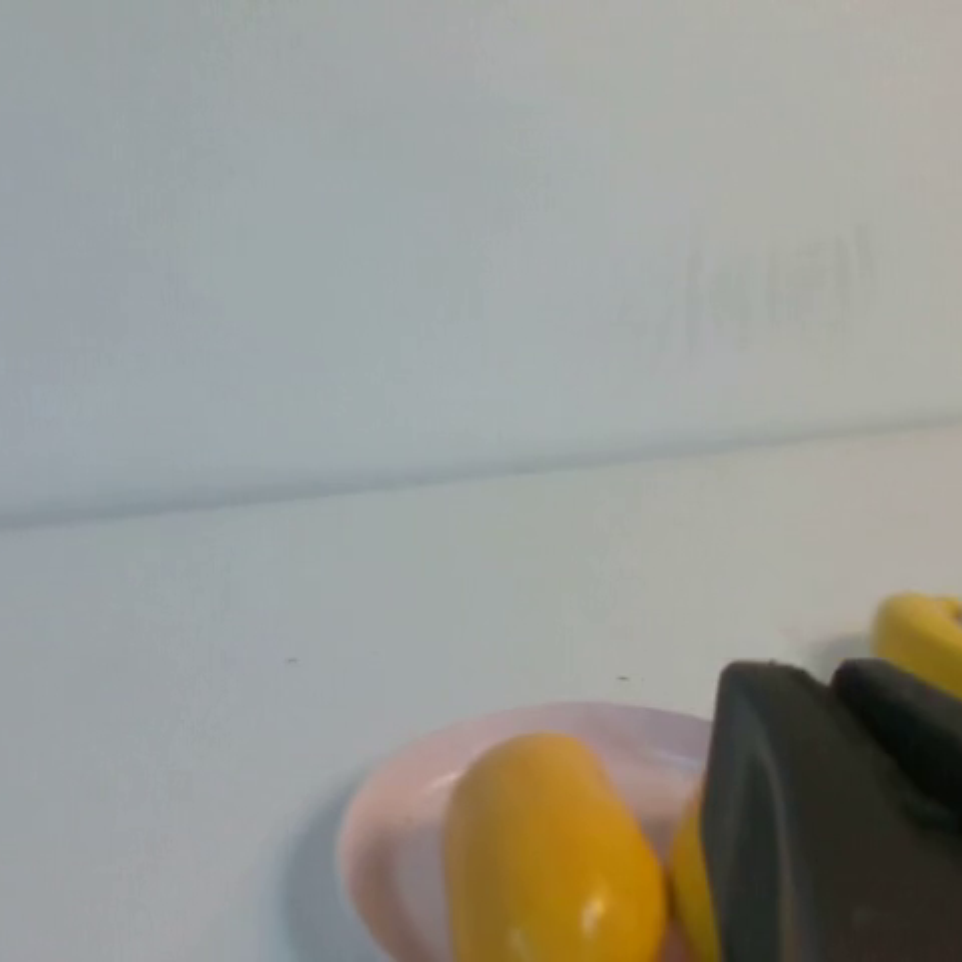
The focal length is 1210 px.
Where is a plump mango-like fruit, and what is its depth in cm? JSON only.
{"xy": [556, 880], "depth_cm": 33.9}
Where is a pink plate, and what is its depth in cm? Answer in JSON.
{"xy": [654, 750], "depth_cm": 47.9}
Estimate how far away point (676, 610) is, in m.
0.611
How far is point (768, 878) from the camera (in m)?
0.091
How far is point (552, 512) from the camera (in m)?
0.746
